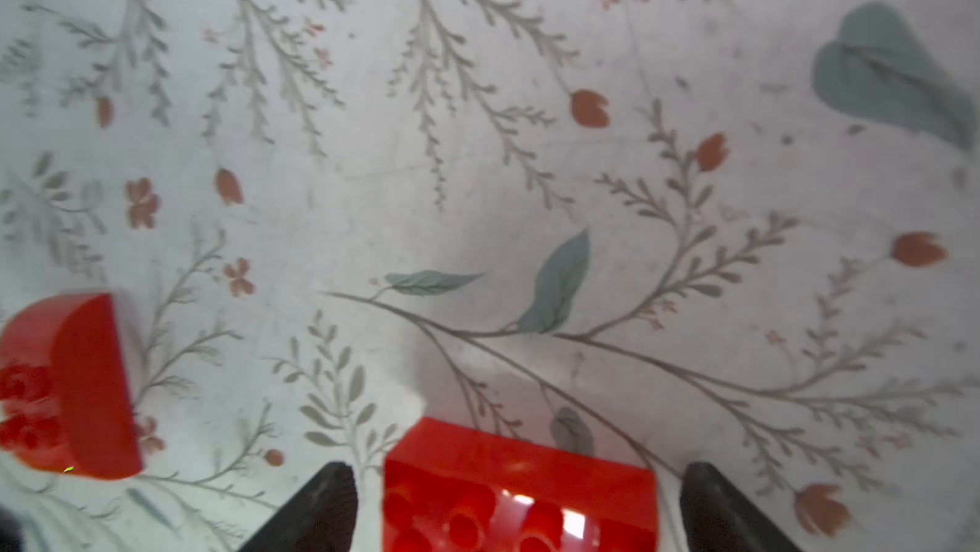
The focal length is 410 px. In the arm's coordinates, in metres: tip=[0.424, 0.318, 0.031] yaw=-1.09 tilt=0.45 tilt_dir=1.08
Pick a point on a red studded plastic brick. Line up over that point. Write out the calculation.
Red studded plastic brick: at (520, 533)
Spot straight below the gripper: (519, 489)
Gap right in the image: about 0.002 m
Gap up in the image: about -0.005 m
Image right, in the arm's axes = (cos(yaw), sin(yaw)) = (cos(-1.09), sin(-1.09)) = (0.462, -0.887)
Image up, in the arm's axes = (-sin(yaw), cos(yaw)) = (0.887, 0.462)
Move = gap right * image right + gap up * image up = 0.002 * (0.462, -0.887) + (-0.005) * (0.887, 0.462) = (-0.004, -0.004) m
Goal = tip + move = (0.424, 0.318) + (-0.004, -0.004) = (0.420, 0.314) m
Length of the move = sqrt((-0.004)^2 + (-0.004)^2) = 0.006 m
Already lined up (within 0.02 m)? 0.006 < 0.02, so yes
